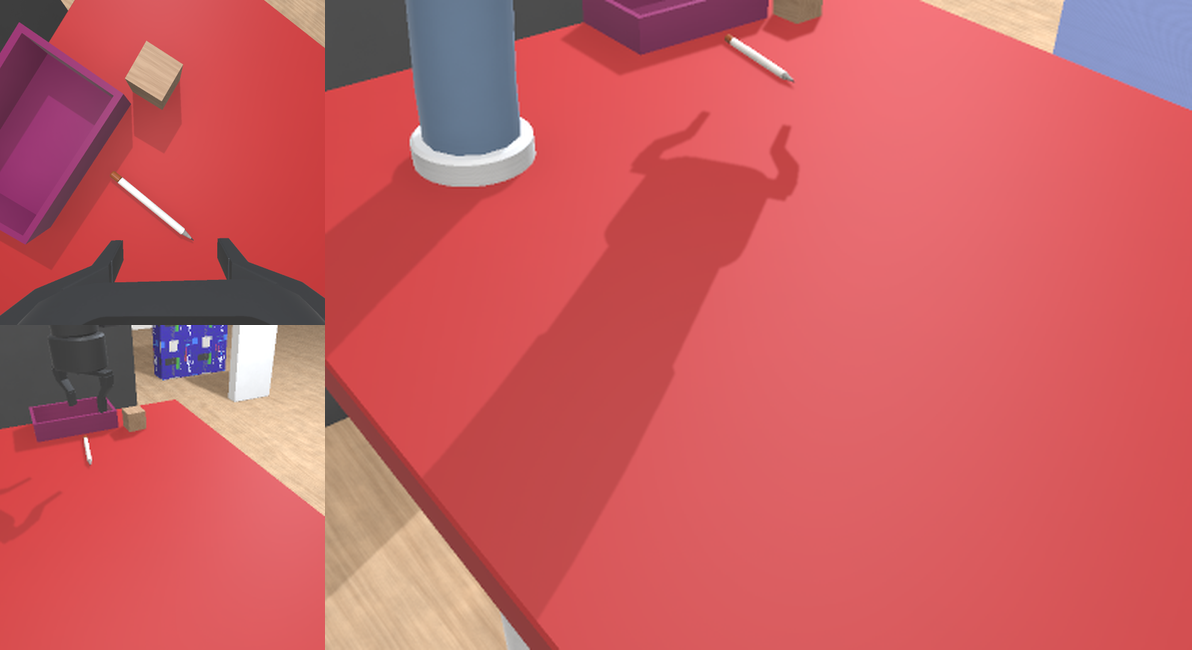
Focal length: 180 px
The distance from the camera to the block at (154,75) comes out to 5.8 in.
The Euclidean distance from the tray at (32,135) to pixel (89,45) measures 4.1 in.
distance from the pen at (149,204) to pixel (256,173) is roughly 4.6 in
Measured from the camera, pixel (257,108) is 7.2 in away.
